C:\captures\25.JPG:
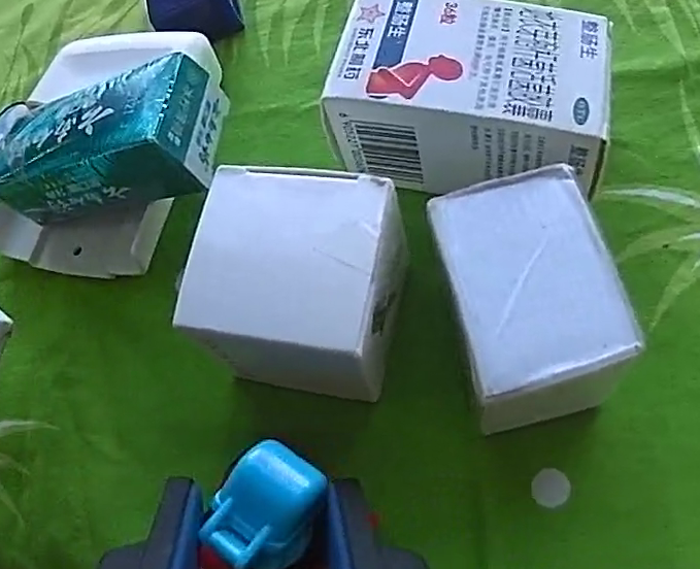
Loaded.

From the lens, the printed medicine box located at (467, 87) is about 14.0cm away.
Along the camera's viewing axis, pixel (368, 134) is 15.6cm out.
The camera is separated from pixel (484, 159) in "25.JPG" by 15.2cm.
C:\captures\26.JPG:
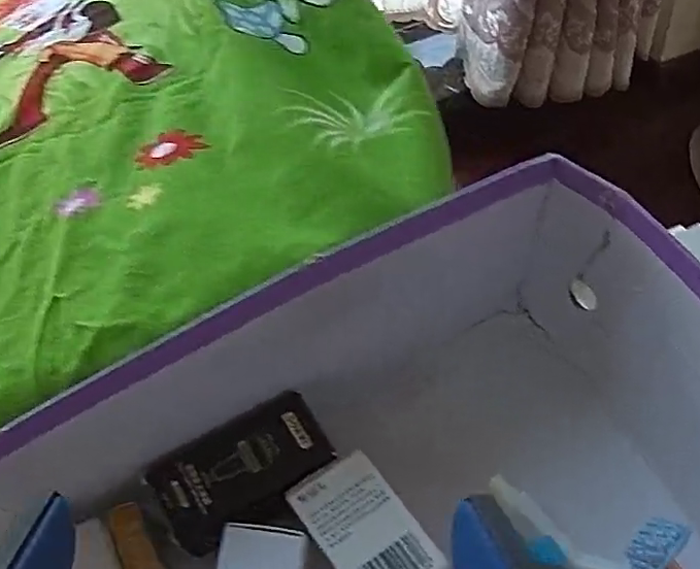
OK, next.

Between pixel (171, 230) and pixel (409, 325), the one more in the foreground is pixel (171, 230).
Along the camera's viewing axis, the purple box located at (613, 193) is 25.3cm out.
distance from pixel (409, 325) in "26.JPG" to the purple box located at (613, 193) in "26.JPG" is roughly 11.7cm
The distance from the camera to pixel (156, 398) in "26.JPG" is 24.2cm.
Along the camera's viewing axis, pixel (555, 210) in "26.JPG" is 28.8cm out.
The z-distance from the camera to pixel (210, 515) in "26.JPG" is 25.9cm.
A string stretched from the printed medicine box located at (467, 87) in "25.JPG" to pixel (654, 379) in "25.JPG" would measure 8.4cm.
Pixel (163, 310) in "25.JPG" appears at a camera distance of 17.7cm.
